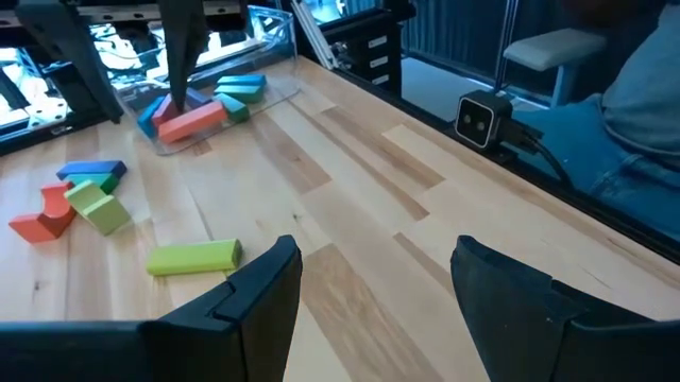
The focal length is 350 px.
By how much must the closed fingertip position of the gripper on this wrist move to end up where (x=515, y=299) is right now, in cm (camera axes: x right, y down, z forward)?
(2.6, 0.3, -3.9)

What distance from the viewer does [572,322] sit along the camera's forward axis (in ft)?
0.186

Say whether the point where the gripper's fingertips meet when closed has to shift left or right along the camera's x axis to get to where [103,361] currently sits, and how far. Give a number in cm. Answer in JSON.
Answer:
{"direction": "left", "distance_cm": 3.6}

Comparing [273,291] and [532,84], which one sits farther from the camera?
[532,84]

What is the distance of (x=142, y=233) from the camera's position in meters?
0.332

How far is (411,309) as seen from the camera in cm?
24.0

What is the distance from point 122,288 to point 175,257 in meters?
0.052

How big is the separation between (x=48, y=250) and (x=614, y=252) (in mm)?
495

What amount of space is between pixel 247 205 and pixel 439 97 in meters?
2.016

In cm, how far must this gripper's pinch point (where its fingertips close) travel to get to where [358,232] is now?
19.1

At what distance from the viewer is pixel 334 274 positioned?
0.271 m

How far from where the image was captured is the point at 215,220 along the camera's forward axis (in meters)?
0.335

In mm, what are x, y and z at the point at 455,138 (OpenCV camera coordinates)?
(124, -63, 381)

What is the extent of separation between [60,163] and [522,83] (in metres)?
2.211

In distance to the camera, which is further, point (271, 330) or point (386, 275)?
point (386, 275)

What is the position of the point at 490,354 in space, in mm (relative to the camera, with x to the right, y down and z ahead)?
(35, 38, 82)

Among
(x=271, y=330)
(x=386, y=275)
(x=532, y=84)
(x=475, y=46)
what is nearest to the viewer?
(x=271, y=330)

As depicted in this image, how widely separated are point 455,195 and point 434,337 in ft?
0.461

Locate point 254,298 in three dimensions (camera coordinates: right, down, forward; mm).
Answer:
(-17, 20, 66)

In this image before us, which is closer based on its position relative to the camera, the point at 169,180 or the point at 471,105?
the point at 471,105

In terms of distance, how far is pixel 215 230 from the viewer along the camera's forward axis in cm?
32.4

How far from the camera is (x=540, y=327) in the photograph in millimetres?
64

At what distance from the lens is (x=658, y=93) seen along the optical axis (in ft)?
1.636

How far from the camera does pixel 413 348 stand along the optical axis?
22.0 cm

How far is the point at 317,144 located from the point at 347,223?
0.138 m

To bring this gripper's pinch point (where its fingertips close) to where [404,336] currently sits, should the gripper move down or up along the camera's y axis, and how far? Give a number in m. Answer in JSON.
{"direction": "down", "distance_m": 0.075}

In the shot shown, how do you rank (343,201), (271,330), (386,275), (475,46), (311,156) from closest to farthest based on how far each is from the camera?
(271,330)
(386,275)
(343,201)
(311,156)
(475,46)
